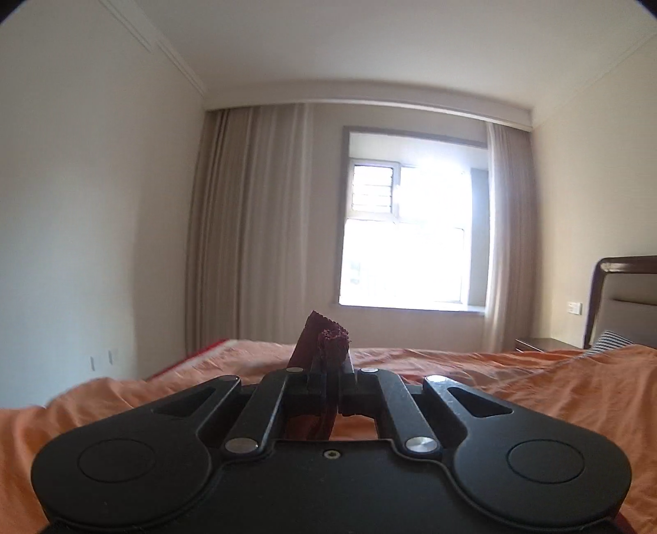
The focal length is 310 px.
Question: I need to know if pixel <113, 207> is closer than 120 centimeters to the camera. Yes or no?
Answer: no

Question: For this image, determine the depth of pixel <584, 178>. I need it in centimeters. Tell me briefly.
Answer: Pixel <584, 178> lies at roughly 159.1 centimeters from the camera.

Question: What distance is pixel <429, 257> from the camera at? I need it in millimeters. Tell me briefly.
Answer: From the lens, pixel <429, 257> is about 3122 millimeters away.

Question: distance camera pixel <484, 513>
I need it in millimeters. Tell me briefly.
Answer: The distance between the lens and pixel <484, 513> is 39 millimeters.

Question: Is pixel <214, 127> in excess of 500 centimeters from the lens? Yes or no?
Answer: no

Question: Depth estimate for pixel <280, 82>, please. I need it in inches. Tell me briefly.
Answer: Looking through the camera, pixel <280, 82> is about 96.1 inches away.

